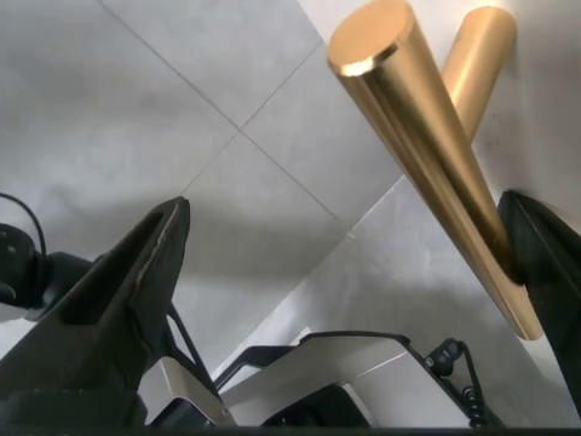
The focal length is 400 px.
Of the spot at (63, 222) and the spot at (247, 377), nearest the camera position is the spot at (63, 222).
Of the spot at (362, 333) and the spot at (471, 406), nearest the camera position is the spot at (471, 406).
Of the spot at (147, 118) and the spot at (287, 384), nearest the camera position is the spot at (147, 118).
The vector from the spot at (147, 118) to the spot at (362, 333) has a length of 19.7 in.
